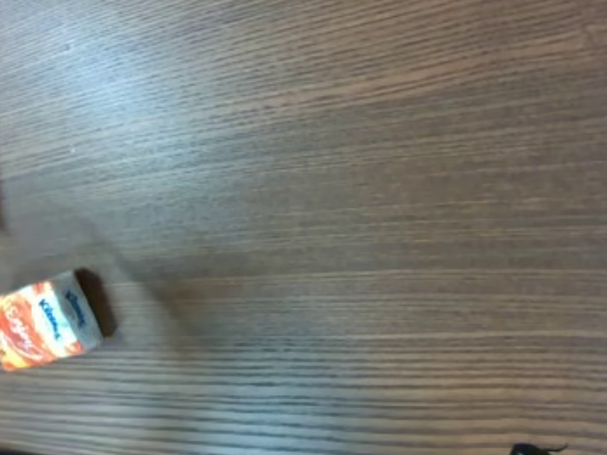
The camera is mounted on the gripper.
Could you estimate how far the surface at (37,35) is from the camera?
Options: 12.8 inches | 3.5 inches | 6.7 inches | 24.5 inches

12.8 inches

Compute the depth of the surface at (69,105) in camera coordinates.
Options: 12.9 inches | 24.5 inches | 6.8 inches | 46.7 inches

12.9 inches

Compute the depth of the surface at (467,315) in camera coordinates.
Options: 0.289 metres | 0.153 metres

0.289 metres

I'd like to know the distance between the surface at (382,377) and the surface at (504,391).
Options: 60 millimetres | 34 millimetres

60 millimetres

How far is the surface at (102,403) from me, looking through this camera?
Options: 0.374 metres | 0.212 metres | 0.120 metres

0.374 metres

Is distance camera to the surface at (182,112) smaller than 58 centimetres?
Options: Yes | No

Yes

